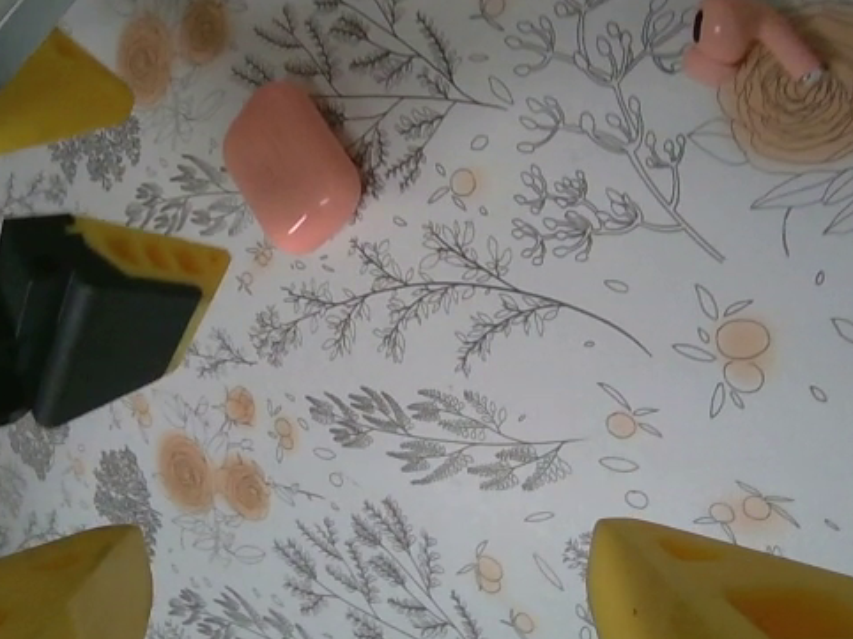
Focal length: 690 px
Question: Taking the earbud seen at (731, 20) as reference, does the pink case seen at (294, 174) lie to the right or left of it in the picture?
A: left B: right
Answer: A

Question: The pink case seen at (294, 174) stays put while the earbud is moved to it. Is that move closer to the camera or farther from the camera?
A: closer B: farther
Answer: B

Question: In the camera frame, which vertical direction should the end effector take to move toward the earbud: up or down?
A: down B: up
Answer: B

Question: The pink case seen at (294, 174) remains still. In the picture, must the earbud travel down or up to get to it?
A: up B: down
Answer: B

